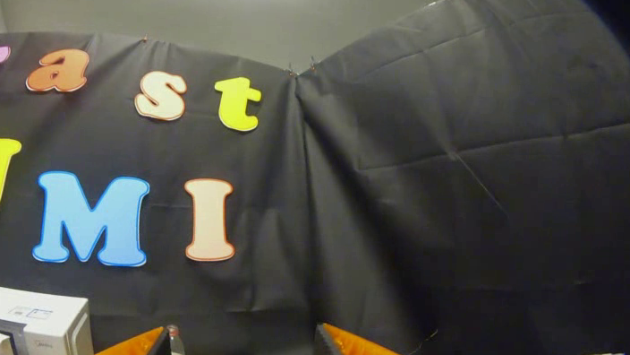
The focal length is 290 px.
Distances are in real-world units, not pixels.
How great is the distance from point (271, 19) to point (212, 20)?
39.2cm

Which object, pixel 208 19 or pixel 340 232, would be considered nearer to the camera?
pixel 340 232

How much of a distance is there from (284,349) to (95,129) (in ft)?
3.40

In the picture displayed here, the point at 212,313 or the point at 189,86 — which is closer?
the point at 212,313

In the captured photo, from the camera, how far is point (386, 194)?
2.629 feet

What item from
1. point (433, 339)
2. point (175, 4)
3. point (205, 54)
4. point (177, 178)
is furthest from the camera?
point (175, 4)

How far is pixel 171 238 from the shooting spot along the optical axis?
29.57 inches

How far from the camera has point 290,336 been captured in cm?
83.0

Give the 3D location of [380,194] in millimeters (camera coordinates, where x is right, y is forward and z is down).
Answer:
(191, 814, 52)

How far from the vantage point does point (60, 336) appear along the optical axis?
25.2 cm

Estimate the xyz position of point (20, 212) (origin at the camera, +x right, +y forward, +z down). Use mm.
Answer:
(-793, 468, 81)

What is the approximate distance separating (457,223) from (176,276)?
789mm

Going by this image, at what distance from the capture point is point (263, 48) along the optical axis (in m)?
1.61

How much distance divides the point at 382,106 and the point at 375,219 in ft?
1.29

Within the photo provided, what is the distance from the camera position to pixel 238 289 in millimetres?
824

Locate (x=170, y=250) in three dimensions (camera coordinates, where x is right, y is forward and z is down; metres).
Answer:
(-0.420, 0.738, 0.241)

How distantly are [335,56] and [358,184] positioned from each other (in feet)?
2.06

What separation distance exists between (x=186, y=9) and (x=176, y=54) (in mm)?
761

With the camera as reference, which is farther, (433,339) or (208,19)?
(208,19)

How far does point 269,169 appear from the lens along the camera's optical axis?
40.87 inches

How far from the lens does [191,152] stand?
881 millimetres

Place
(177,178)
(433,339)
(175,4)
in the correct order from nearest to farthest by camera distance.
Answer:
(433,339), (177,178), (175,4)

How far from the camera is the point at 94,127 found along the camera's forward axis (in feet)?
2.26
